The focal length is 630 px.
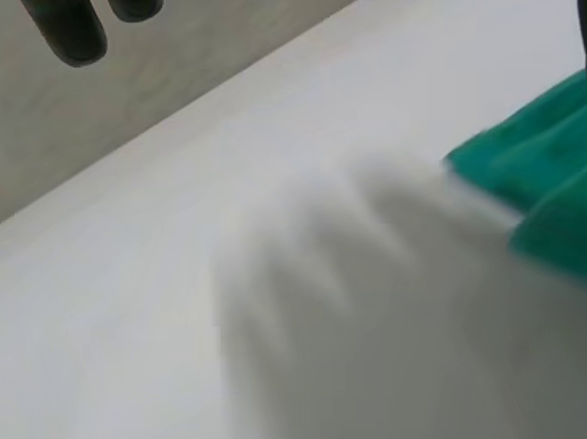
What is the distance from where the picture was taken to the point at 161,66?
619mm

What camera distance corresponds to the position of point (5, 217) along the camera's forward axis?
2.122 feet

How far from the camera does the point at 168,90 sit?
628mm

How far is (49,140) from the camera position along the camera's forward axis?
628mm

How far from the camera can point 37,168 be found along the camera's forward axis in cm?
63.6

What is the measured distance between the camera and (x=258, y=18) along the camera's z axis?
616mm

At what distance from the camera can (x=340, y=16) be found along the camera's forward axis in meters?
0.604

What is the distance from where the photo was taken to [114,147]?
641 mm

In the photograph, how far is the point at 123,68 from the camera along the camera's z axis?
2.015 ft
